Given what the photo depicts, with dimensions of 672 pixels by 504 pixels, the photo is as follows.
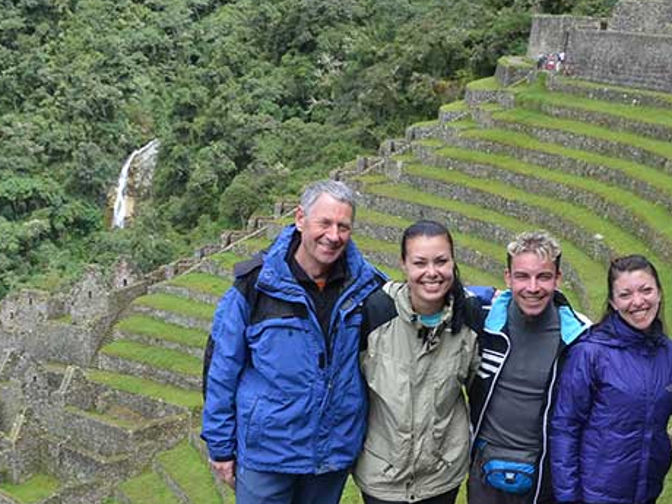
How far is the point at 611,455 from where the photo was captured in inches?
127

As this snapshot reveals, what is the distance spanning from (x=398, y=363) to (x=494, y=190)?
13439 mm

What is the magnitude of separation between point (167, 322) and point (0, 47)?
94.7 feet

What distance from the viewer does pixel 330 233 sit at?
10.9 ft

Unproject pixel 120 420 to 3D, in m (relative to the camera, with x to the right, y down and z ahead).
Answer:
(-3.17, 2.49, 14.68)

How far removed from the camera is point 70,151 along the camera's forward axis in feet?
120

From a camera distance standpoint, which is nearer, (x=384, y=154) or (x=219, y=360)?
(x=219, y=360)

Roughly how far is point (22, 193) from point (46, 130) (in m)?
3.91

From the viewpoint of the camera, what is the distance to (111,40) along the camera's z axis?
136 feet

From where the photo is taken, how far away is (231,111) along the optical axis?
3098 centimetres

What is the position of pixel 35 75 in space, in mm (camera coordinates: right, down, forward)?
(-11979, -7087, 40590)

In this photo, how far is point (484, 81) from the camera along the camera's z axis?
23.3 m

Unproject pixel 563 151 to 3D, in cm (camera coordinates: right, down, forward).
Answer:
(400, -178, 1686)

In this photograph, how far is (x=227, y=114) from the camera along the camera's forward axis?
102ft

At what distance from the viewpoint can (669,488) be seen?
6450mm

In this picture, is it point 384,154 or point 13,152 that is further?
point 13,152

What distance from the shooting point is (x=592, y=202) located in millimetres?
14447

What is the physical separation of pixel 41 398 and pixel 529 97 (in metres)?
11.2

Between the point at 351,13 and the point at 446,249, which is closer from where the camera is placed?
the point at 446,249

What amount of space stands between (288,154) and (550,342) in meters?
25.0

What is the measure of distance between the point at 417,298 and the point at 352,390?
1.36 ft

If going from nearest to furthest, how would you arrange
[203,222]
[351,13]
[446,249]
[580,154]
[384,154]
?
[446,249] < [580,154] < [384,154] < [203,222] < [351,13]

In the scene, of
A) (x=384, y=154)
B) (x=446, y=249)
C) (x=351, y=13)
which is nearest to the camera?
(x=446, y=249)
